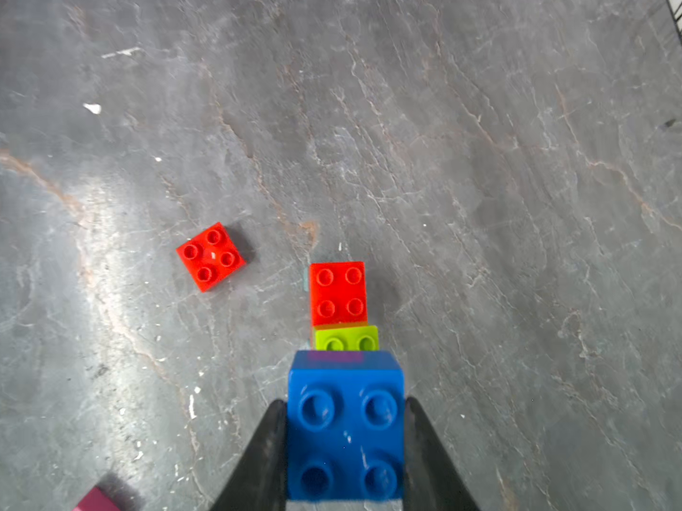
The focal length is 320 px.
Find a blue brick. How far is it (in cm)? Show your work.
Pixel: (344, 437)
Edges: (288, 425), (402, 425)
Span in the image = 402 − 288 = 114 px
Physical span ≈ 3.0 cm
Distance = focal length × physical span / span in the image = 320 × 3.0 / 114 = 8.4 cm
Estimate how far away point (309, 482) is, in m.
0.081
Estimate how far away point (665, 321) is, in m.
0.286
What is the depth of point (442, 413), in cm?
23.8
